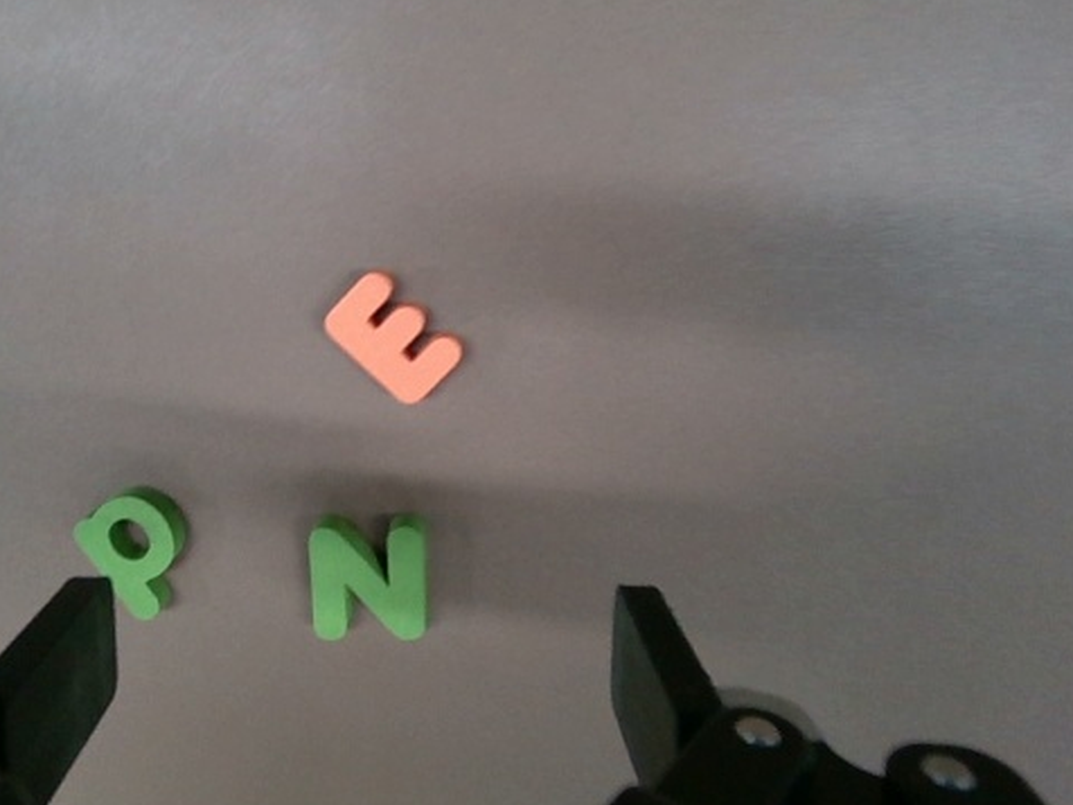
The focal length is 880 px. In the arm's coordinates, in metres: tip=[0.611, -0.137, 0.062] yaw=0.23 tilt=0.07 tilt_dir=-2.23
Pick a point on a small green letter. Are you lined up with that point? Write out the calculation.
Small green letter: pixel (346, 564)
Spot straight below the gripper: (394, 500)
Offset right in the picture ≈ -0.013 m
Offset up in the picture ≈ -0.015 m
Picture right, in the arm's axes = (cos(yaw), sin(yaw)) = (cos(0.23), sin(0.23)) = (0.974, 0.228)
Picture up, in the arm's axes = (-sin(yaw), cos(yaw)) = (-0.228, 0.974)
Move = offset right × picture right + offset up × picture up = -0.013 × (0.974, 0.228) + (-0.015) × (-0.228, 0.974) = (-0.009, -0.018) m
Target = tip + move = (0.611, -0.137) + (-0.009, -0.018) = (0.602, -0.155) m
Distance to move = √((-0.009)² + (-0.018)²) = 0.02012 m
Lined up (within 0.02 m)? 0.02012 ≥ 0.02, so no
